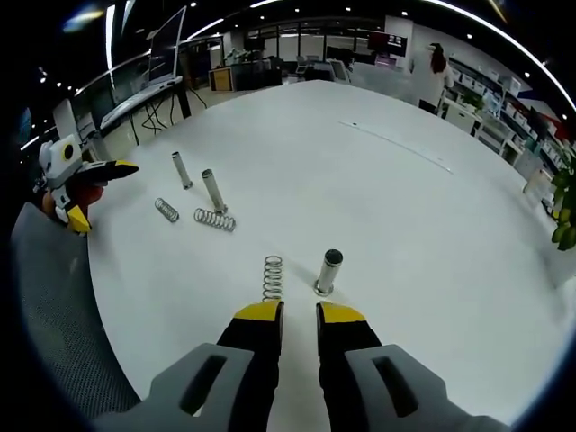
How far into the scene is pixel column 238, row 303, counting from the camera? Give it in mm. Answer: 148 mm
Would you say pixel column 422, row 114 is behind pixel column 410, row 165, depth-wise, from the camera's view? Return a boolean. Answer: true
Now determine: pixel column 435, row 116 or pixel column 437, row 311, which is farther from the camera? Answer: pixel column 435, row 116
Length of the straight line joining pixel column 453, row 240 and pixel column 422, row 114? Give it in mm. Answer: 695 mm
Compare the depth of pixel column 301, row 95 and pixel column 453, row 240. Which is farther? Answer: pixel column 301, row 95
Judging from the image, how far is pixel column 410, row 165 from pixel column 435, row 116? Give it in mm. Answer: 658 mm
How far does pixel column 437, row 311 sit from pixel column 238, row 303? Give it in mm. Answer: 191 mm
